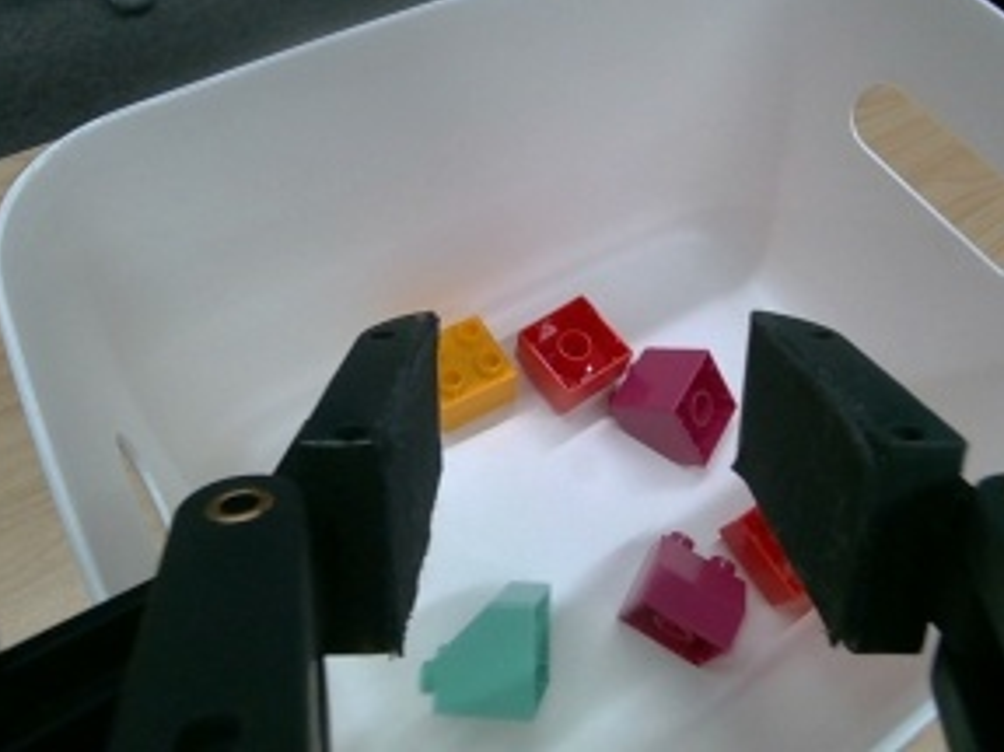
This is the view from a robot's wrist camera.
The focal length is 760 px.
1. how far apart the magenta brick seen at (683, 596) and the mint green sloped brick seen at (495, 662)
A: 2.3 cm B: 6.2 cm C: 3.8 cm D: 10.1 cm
B
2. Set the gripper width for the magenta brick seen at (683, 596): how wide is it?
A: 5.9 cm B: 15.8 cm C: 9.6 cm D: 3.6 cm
D
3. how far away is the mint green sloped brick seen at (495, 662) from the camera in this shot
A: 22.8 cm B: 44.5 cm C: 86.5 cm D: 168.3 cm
A
